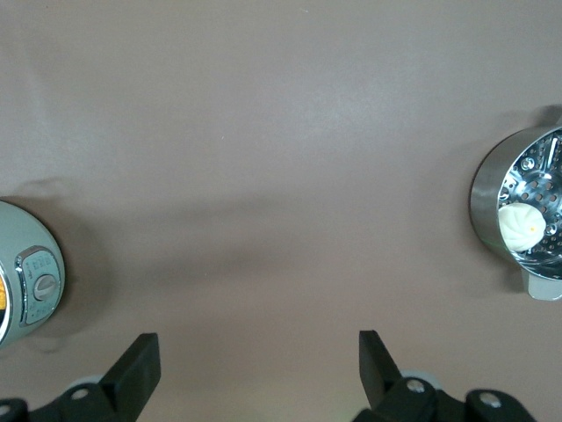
estimated depth of the spot at pixel (393, 131): 55.3 cm.
camera depth of the spot at pixel (409, 76): 53.7 cm.
the spot at pixel (24, 359) depth value: 64.3 cm.
camera proximity the spot at pixel (362, 358) vs the spot at pixel (81, 156): The spot at pixel (362, 358).
the spot at pixel (325, 255) z-depth: 59.3 cm.
the spot at pixel (6, 155) z-depth: 57.3 cm.
